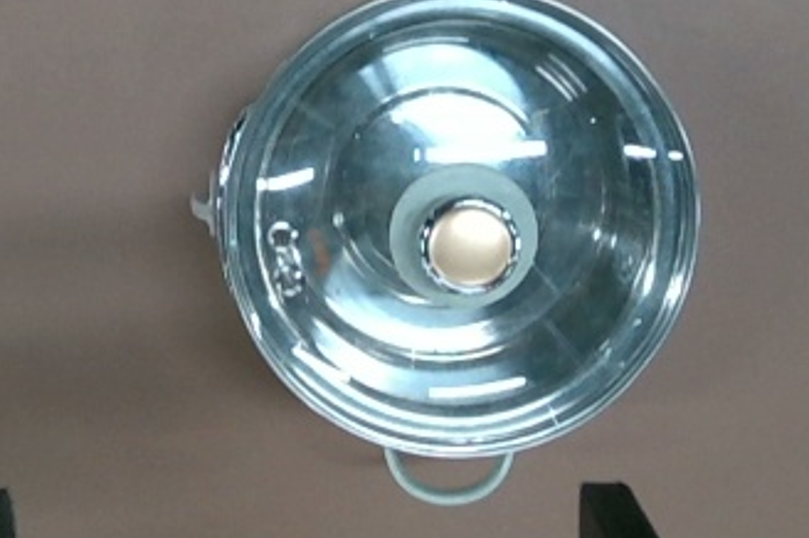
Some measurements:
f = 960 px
Operator: Please say if the pot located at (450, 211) is on the left or right of the tool.
Robot: Right
Operator: What forward advance puts the fingertips level with the pot in cm?
Robot: 27 cm
